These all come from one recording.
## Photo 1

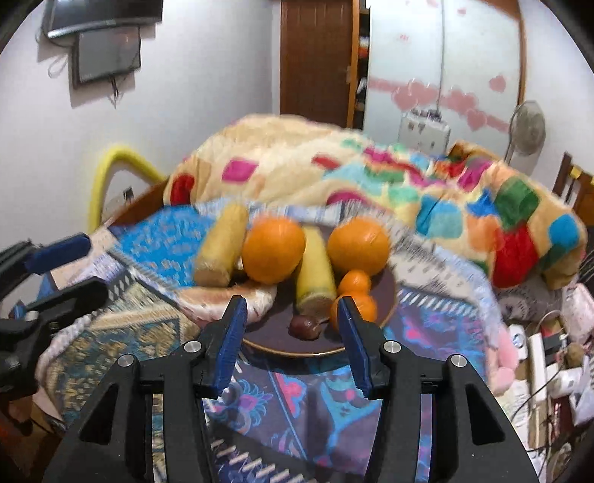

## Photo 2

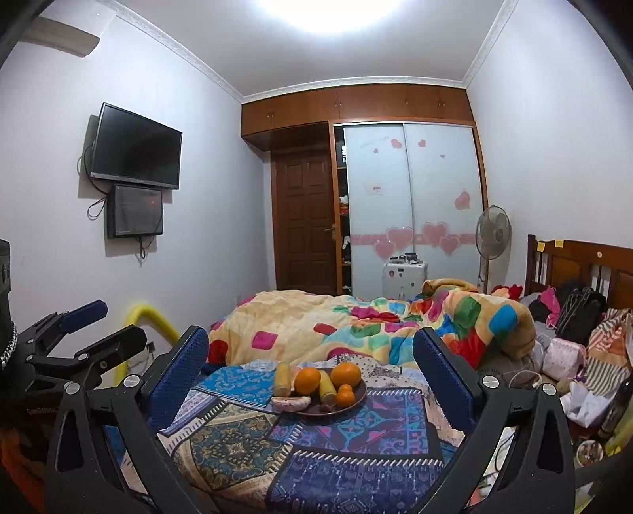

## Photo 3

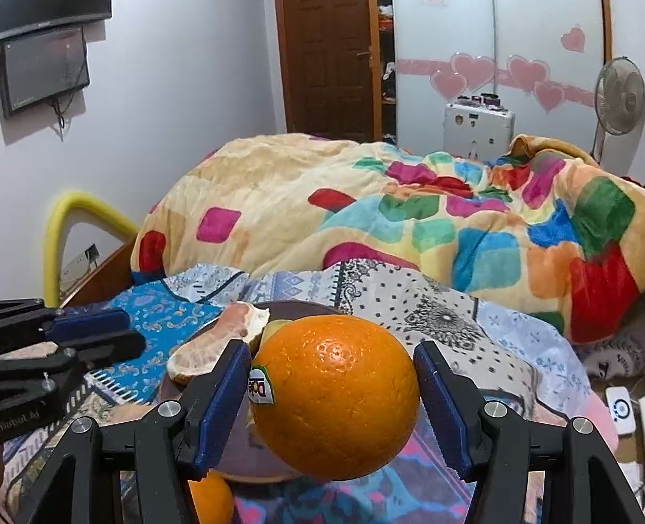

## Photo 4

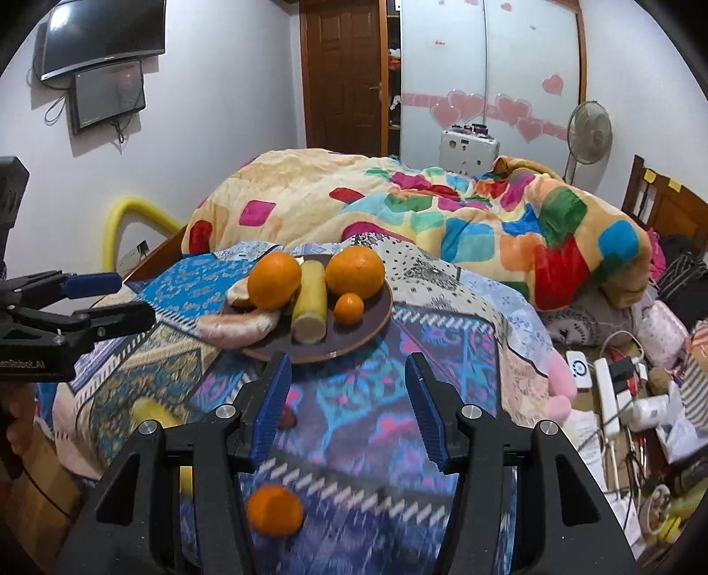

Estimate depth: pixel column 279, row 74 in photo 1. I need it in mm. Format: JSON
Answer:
{"estimate_mm": 2179}
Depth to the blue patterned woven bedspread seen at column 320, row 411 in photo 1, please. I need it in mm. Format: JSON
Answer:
{"estimate_mm": 137}
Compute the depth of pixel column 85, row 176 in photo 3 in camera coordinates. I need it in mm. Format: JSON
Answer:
{"estimate_mm": 1041}
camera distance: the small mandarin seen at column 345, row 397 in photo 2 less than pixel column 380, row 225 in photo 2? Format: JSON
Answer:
{"estimate": true}
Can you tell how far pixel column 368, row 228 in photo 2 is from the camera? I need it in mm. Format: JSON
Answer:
{"estimate_mm": 2251}
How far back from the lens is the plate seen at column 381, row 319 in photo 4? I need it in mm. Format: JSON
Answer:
{"estimate_mm": 270}
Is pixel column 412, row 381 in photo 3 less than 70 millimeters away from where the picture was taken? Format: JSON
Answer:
{"estimate": false}
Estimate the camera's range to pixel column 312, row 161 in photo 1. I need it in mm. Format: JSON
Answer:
{"estimate_mm": 577}
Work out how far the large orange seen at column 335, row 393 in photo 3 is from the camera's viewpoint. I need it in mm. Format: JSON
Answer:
{"estimate_mm": 93}
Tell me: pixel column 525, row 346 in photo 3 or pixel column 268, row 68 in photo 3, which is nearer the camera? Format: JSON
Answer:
{"estimate": "pixel column 525, row 346 in photo 3"}
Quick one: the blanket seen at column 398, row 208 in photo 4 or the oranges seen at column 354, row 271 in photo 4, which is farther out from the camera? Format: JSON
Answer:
{"estimate": "blanket"}
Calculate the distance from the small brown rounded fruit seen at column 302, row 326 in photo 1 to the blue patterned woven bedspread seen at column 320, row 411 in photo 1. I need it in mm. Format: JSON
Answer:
{"estimate_mm": 71}
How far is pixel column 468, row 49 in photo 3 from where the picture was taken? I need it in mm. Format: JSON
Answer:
{"estimate_mm": 1401}
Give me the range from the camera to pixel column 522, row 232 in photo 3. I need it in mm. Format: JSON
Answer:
{"estimate_mm": 496}
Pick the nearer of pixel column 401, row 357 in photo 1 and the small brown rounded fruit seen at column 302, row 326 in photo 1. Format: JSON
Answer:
{"estimate": "pixel column 401, row 357 in photo 1"}
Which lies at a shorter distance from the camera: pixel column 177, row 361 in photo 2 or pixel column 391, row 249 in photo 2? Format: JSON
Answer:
{"estimate": "pixel column 177, row 361 in photo 2"}
